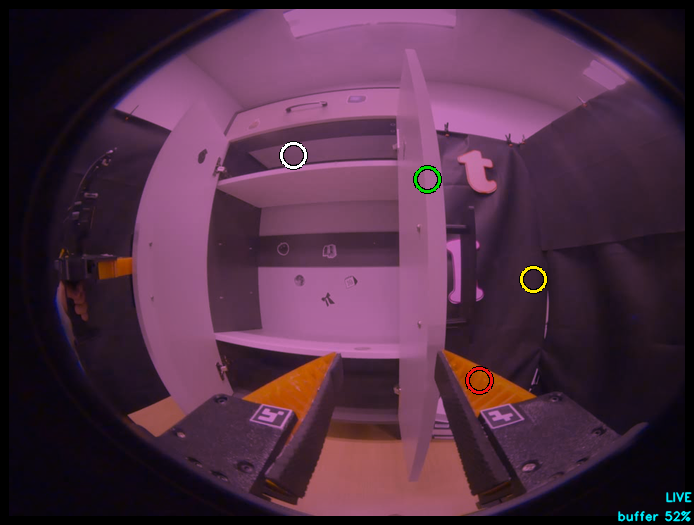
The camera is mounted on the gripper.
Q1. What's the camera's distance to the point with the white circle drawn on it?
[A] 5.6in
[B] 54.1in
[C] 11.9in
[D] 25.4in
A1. D

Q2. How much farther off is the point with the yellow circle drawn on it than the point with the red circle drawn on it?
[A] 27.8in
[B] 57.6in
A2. A

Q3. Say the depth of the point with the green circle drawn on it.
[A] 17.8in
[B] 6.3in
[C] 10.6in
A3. B

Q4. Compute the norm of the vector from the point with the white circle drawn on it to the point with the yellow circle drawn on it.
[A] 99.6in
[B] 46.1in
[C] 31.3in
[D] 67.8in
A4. B

